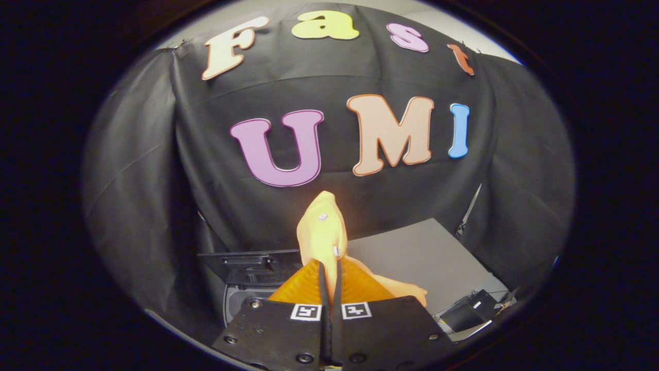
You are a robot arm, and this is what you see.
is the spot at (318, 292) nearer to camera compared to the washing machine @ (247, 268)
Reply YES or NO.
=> YES
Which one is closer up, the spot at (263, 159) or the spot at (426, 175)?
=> It looks like the spot at (263, 159) is nearer.
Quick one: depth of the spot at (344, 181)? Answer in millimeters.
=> That's 580 mm.
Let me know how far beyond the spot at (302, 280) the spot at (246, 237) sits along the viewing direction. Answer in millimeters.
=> by 557 mm
